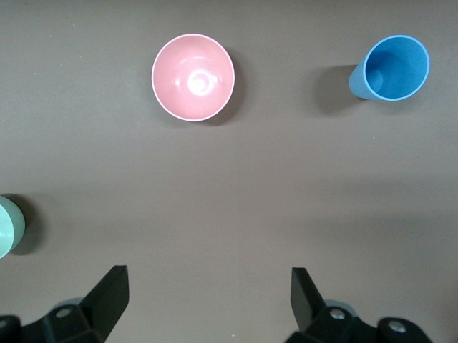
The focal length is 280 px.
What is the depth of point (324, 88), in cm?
47.6
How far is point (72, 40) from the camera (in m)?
0.510
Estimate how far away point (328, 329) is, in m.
0.095
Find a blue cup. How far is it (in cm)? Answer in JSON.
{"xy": [391, 73], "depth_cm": 43.4}
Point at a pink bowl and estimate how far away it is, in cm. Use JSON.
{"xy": [193, 75], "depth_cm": 48.8}
